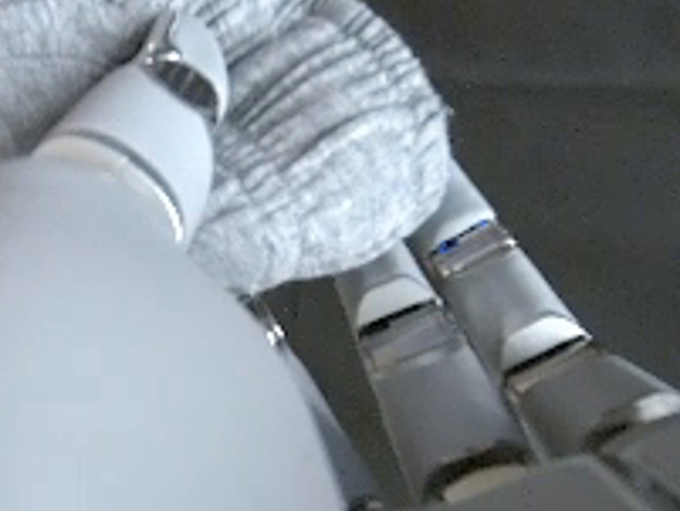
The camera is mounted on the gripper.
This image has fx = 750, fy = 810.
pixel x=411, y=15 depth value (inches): 16.7
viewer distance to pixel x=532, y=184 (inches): 18.5
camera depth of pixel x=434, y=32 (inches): 16.9
